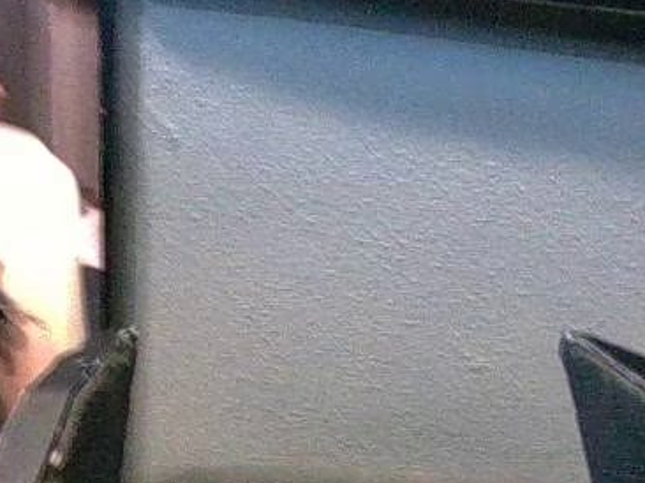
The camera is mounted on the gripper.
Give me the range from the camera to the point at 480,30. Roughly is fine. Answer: 35 centimetres, roughly.
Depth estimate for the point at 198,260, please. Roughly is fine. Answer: Maybe 42 centimetres.
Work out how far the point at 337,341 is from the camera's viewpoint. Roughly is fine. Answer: It's roughly 43 centimetres from the lens.
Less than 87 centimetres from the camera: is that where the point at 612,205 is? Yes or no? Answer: yes
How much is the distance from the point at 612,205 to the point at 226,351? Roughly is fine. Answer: Estimated: 24 centimetres.
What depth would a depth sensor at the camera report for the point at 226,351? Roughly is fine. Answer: 44 centimetres.
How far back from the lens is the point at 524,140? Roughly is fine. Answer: I'd estimate 37 centimetres.
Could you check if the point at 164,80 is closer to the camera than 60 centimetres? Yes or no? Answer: yes
